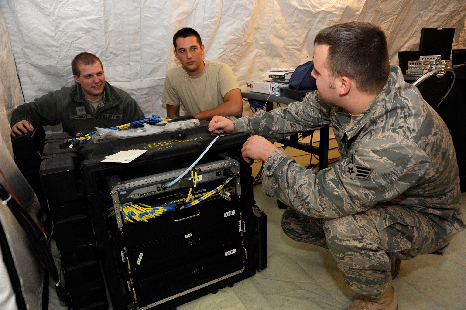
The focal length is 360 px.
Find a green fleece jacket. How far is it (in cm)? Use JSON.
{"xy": [79, 110], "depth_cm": 223.9}
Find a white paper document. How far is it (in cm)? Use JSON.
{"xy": [124, 156], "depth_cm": 128.8}
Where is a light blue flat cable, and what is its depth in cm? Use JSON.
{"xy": [193, 163], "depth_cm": 135.9}
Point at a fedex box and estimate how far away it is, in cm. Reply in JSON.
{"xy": [262, 86], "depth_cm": 239.6}
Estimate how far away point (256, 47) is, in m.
2.672
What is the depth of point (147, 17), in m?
2.223
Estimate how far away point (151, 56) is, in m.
2.370
